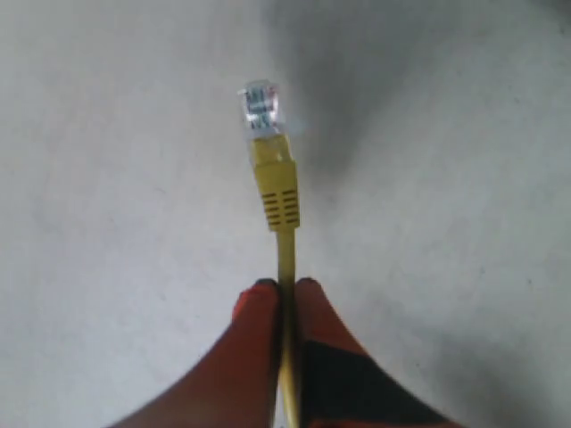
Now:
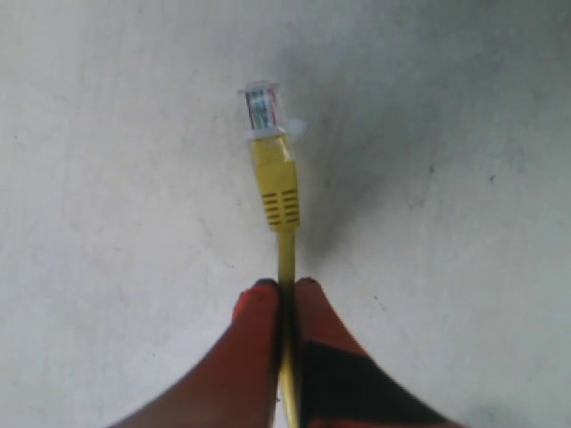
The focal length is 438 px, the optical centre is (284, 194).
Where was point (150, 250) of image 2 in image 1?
hidden
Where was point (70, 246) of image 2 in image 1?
[165, 316]
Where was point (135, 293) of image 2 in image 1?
hidden
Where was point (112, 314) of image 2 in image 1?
hidden
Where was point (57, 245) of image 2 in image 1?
[152, 315]
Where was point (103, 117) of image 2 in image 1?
[204, 211]
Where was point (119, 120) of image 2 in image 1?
[219, 215]
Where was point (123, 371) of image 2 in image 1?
hidden
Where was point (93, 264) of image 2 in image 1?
[185, 332]
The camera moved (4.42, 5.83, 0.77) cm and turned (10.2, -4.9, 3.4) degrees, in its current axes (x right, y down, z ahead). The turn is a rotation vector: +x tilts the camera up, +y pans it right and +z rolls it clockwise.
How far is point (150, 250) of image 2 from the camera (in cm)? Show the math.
Match in image 1: hidden, so can't triangulate
Depth by eye ~ 14.5 cm
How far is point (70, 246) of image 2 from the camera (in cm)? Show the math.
Match in image 1: (165, 316)
Lens distortion: small
Corrected for the turn = (165, 316) rotated by (-10.2, 4.9, -3.4) degrees = (208, 408)
Shift in y = 408 - 246 = 162 px
Pixels from centre = 408 - 194 = 214 px
Depth = (focal length * move down - pixels from centre * move ahead) / shift = (438 * 5.83 - 214 * 0.77) / 162 = (2553.54 - 164.78) / 162 = 2388.76 / 162 = 14.7 cm
